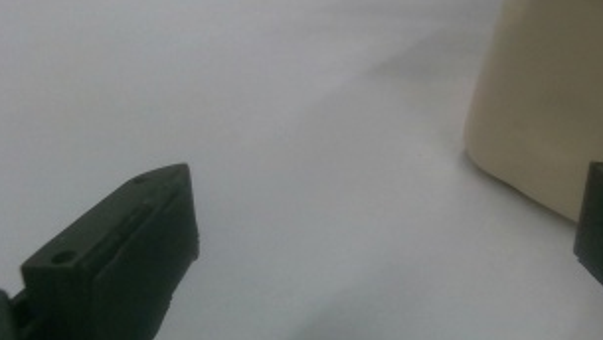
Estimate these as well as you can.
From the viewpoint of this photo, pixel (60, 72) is 251 mm away.
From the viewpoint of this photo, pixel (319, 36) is 280 mm away.
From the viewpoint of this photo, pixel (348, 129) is 216 mm away.
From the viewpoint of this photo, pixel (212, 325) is 149 mm away.
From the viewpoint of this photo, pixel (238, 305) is 154 mm away.
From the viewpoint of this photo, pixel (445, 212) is 179 mm away.
